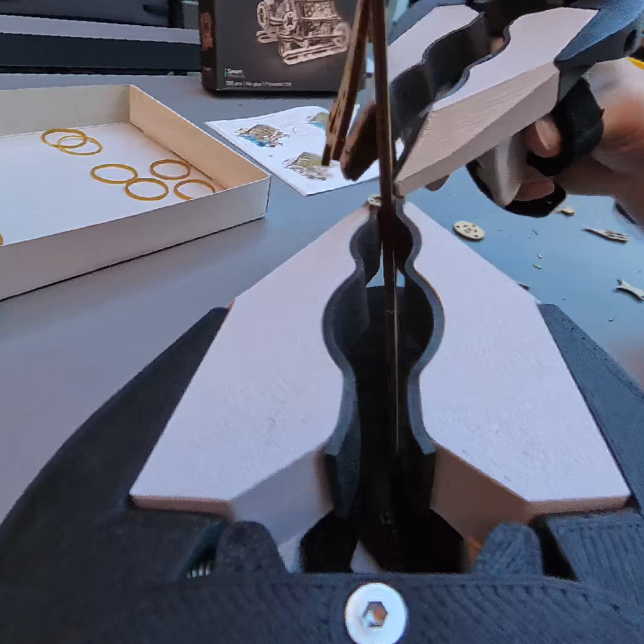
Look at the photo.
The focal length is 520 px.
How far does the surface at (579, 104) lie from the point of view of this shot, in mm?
172 mm

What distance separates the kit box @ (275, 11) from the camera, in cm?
50.2 cm

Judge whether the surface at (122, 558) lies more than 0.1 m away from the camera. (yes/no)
no

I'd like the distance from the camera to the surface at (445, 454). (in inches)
2.8 in

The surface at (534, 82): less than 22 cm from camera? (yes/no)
yes

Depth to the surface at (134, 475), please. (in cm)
7.5 cm

